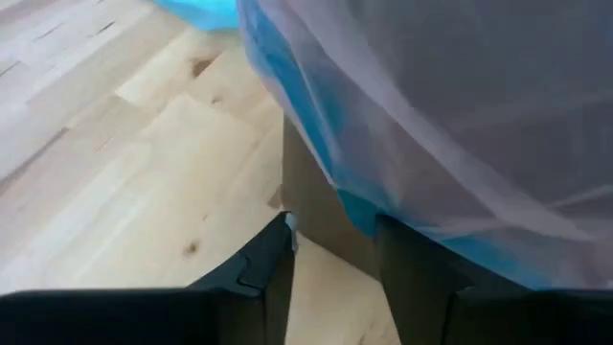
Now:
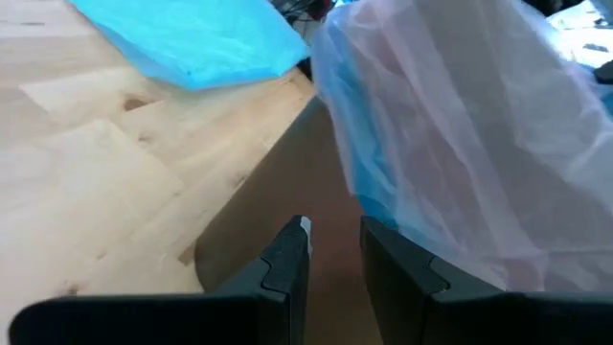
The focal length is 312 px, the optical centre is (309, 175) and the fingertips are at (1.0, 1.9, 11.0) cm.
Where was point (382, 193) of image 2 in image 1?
[360, 183]
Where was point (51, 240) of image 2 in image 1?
[169, 212]
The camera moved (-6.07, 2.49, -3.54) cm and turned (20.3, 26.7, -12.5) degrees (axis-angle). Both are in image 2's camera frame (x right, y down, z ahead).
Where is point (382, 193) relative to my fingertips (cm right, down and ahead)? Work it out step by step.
Match in image 1: (360, 183)
Lens distortion: small
Corrected for the turn = (360, 183) rotated by (-20.3, -26.7, 12.5) degrees = (192, 299)
Disparity in x = 192 - 382 = -190 px
Pixels from centre = 192 - 309 = -117 px
Depth = (focal length * move right - pixels from centre * move ahead) / disparity = (312 * (-6.07) - (-117) * (-3.54)) / (-190) = (-1893.84 - 414.18) / (-190) = -2308.02 / (-190) = 12.1 cm
Right of the camera = (x - centre x) * depth / focal length = (382 - 309) * 12.1 / 312 = 2.8 cm
Down from the camera = (y - centre y) * depth / focal length = (193 - 175) * 12.1 / 312 = 0.7 cm
From the fingertips = (right, down, depth) - fingertips = (2.8, 0.7, 12.1) - (1.0, 1.9, 11.0) = (1.8, -1.2, 1.1) cm
Would closing now pinch that exact spot? no
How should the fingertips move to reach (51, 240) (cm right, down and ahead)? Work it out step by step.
Match in image 1: (169, 212)
Lens distortion: small
Corrected for the turn = (169, 212) rotated by (-20.3, -26.7, 12.5) degrees = (-141, 310)
Disparity in x = -141 - 51 = -192 px
Pixels from centre = -141 - 309 = -450 px
Depth = (focal length * move right - pixels from centre * move ahead) / disparity = (312 * (-6.07) - (-450) * (-3.54)) / (-192) = (-1893.84 - 1593) / (-192) = -3486.84 / (-192) = 18.2 cm
Right of the camera: about -15.3 cm
Down from the camera: about 3.8 cm
From the fingertips = (right, down, depth) - fingertips = (-15.3, 3.8, 18.2) - (1.0, 1.9, 11.0) = (-16.3, 1.9, 7.2) cm
Would closing now pinch that exact spot? no
